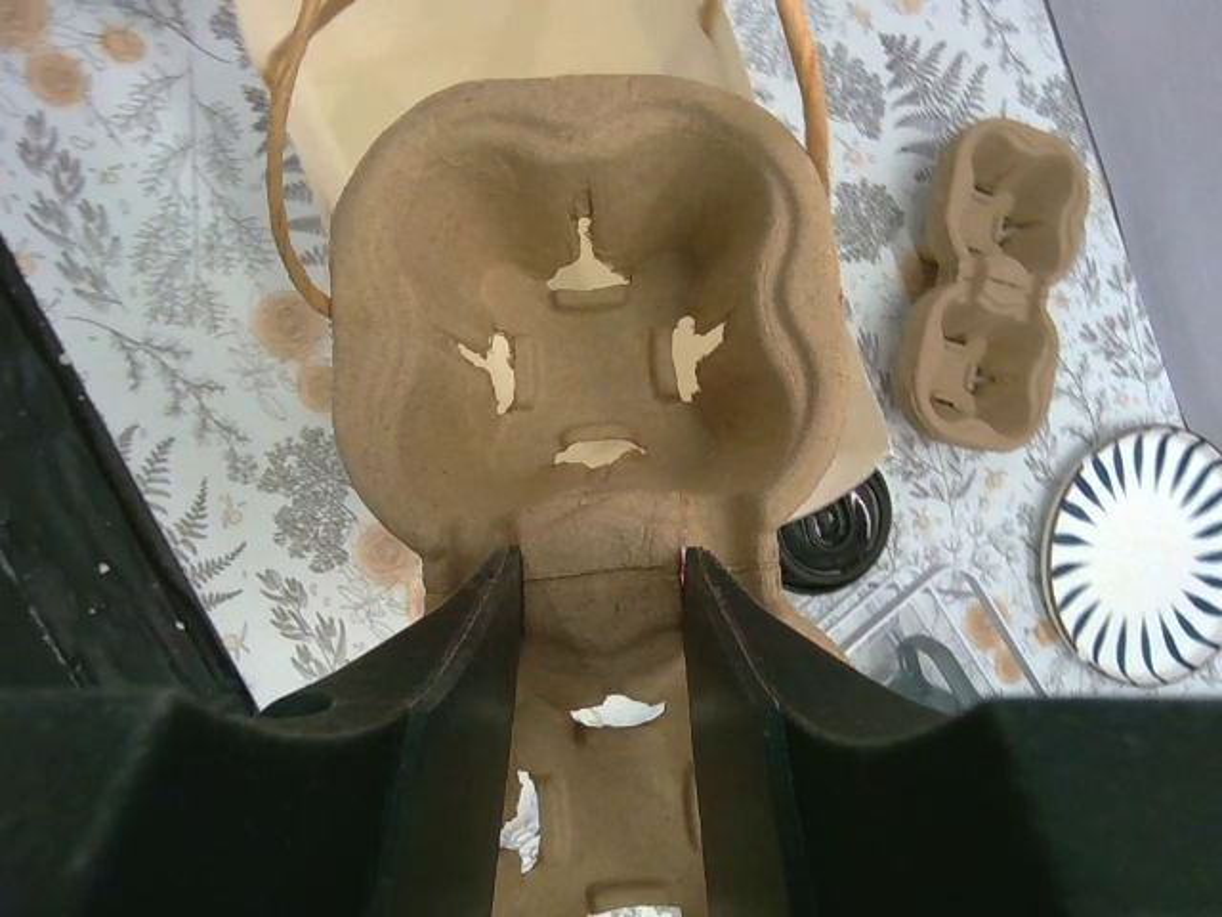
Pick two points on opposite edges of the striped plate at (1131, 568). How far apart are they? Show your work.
True span ~ 19.4 cm
Edges: (1131, 434), (1131, 682)
Span in pixels = 682 - 434 = 248 px
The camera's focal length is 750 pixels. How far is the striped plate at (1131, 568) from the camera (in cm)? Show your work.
Distance from the camera = focal length * true span / span in pixels = 750 * 19.4 / 248 = 58.7 cm
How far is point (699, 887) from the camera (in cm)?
17.0
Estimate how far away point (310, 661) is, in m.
0.448
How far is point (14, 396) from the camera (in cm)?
40.8
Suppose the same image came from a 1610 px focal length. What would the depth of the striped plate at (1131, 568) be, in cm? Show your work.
Distance from the camera = focal length * true span / span in pixels = 1610 * 19.4 / 248 = 125.9 cm
